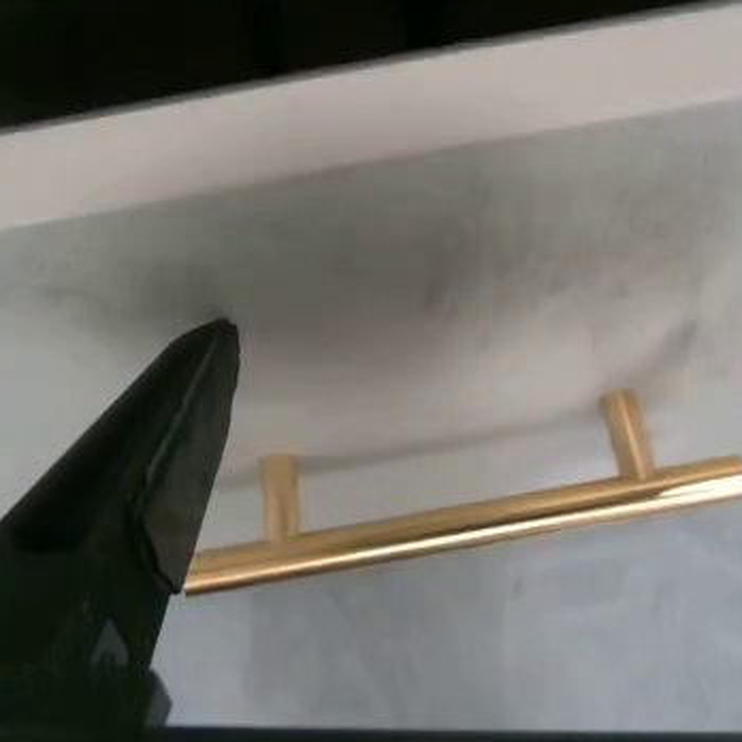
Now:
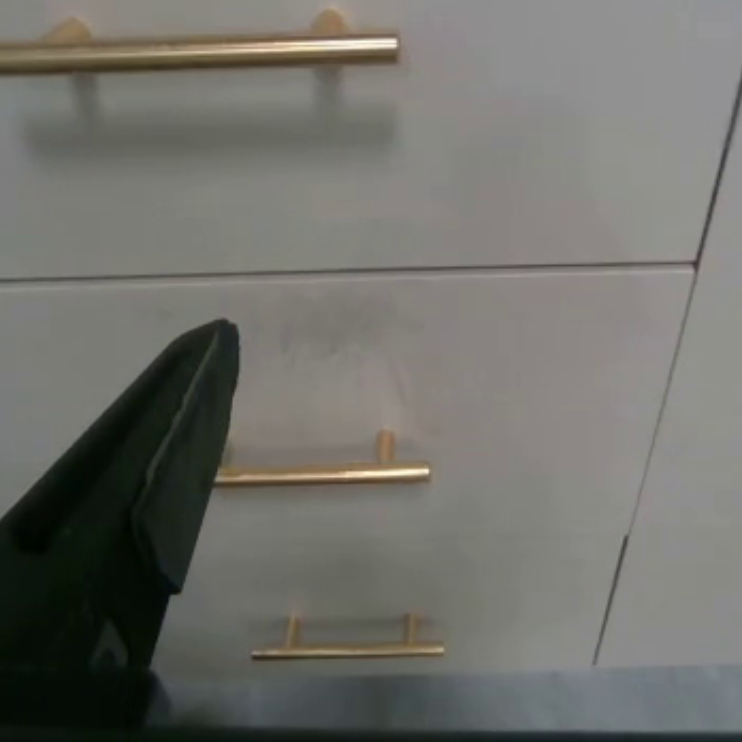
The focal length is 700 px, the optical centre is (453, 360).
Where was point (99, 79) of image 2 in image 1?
out of view
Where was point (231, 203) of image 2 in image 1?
out of view
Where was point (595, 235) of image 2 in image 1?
out of view
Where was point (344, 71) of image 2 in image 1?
out of view
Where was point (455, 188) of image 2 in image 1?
out of view
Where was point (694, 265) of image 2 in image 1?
out of view
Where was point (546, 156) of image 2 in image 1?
out of view
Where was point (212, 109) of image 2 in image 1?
out of view
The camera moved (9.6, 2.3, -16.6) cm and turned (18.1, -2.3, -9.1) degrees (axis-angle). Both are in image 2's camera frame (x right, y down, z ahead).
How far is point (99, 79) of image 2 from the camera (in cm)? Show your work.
Match in image 1: out of view, so can't triangulate
Depth by eye ≈ 24.6 cm
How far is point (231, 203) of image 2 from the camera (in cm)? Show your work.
Match in image 1: out of view, so can't triangulate
Depth by eye ≈ 28.5 cm
